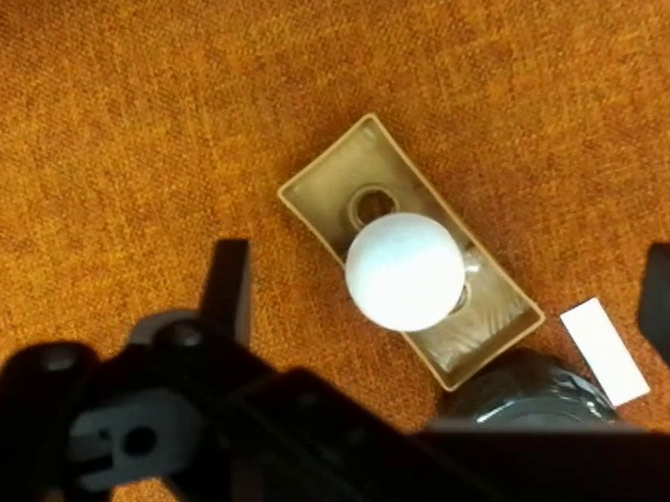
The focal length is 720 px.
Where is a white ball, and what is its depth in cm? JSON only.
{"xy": [406, 262], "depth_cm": 21.5}
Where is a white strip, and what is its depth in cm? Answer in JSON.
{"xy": [588, 324], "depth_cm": 24.7}
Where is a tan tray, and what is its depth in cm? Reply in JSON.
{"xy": [362, 182], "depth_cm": 24.3}
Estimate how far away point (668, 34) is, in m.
0.237
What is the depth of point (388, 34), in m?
0.241
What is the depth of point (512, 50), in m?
0.239
